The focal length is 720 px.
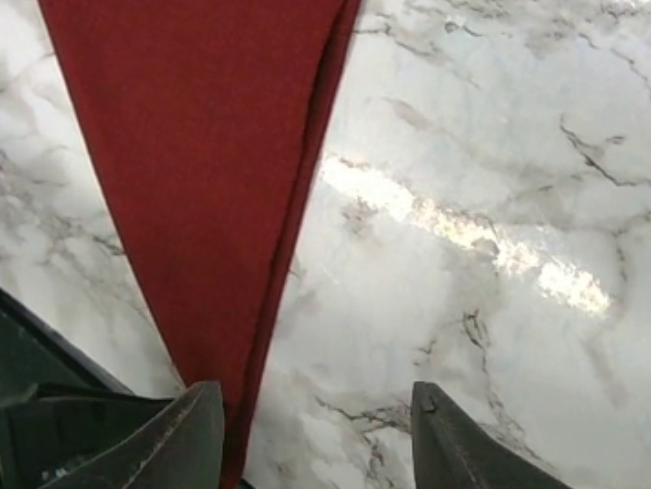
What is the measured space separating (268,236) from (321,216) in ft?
0.090

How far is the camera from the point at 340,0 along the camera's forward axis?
0.262 metres

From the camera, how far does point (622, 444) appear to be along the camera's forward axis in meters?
0.224

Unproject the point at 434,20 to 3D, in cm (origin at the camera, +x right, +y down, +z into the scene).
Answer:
(3.7, -7.4, 24.5)

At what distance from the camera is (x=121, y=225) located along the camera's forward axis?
34.2 centimetres

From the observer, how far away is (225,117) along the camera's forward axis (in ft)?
0.991

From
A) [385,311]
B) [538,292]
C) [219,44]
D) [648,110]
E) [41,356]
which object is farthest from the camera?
[41,356]

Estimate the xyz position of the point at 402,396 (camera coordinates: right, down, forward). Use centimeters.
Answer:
(3.0, 5.9, 27.1)

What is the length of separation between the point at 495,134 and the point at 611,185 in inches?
1.63

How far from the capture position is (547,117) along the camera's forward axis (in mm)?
226

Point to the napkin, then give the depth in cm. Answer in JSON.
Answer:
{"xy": [192, 84], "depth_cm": 31.1}

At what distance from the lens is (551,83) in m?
0.225

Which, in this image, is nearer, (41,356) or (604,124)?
(604,124)

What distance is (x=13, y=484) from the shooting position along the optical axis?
216 mm

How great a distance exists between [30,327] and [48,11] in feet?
0.582

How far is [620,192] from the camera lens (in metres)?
0.216

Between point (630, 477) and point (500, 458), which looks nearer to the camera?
point (500, 458)

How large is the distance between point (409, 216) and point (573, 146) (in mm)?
63
